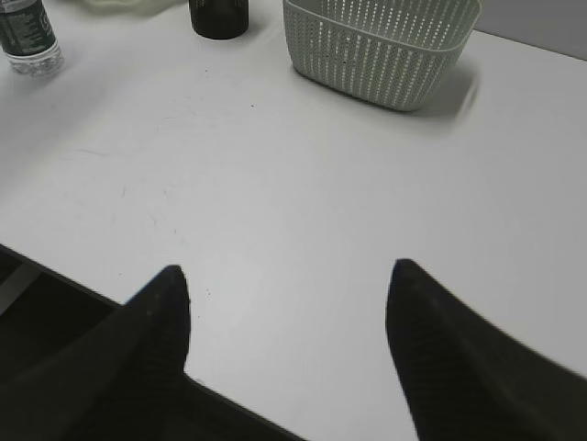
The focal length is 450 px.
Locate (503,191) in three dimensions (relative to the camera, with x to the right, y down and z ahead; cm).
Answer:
(20.8, -1.2, 45.1)

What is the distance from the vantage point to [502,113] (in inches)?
20.84

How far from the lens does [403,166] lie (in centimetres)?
46.7

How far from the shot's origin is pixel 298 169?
1.503 feet

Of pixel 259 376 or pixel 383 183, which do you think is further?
pixel 383 183

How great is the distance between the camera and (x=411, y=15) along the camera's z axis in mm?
570

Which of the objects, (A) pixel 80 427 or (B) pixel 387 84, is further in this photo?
(B) pixel 387 84

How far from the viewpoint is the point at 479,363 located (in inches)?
2.91

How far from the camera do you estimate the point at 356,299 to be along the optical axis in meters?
0.368

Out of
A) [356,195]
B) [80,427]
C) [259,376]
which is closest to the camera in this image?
[80,427]

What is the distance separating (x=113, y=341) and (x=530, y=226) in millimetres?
426

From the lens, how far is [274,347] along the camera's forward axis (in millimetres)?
341

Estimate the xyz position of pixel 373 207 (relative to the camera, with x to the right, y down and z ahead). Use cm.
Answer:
(7.5, 0.3, 43.1)

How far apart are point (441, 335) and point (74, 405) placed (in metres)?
0.063

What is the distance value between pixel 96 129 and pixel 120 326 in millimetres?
445

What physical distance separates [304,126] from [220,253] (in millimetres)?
185

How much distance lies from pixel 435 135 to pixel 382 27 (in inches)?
7.46

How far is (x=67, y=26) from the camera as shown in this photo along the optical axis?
1.966ft

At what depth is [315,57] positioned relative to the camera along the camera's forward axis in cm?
51.3

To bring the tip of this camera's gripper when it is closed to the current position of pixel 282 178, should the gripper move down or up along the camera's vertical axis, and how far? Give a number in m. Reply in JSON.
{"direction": "up", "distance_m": 0.050}

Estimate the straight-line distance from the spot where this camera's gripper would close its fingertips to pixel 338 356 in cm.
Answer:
23.7

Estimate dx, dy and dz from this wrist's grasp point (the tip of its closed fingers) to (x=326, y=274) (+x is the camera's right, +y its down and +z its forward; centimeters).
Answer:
(2.7, 3.5, 26.1)

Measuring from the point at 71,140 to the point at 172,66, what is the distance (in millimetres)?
157

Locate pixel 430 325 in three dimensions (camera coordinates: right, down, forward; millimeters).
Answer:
(27, 25, 92)

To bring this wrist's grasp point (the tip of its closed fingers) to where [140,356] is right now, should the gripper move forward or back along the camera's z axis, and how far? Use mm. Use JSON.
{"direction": "back", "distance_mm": 36}

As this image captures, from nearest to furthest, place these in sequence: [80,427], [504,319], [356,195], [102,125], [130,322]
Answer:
[80,427]
[130,322]
[504,319]
[356,195]
[102,125]

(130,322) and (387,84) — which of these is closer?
(130,322)
